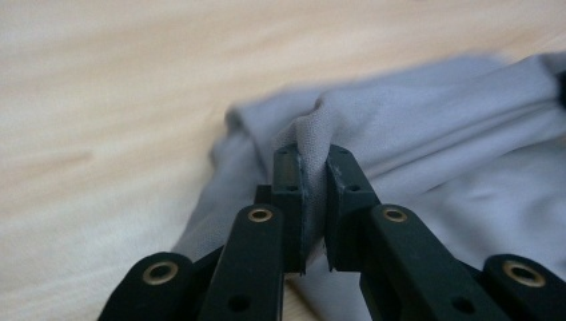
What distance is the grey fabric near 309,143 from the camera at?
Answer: 0.100 metres
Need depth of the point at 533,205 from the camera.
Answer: 0.172 metres
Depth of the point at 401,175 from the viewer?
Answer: 0.151 metres
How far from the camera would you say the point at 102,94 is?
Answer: 0.180 metres
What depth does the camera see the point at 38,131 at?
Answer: 0.162 metres
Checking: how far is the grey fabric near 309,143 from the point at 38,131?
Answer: 0.160 metres
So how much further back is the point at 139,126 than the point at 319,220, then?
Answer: 0.079 metres
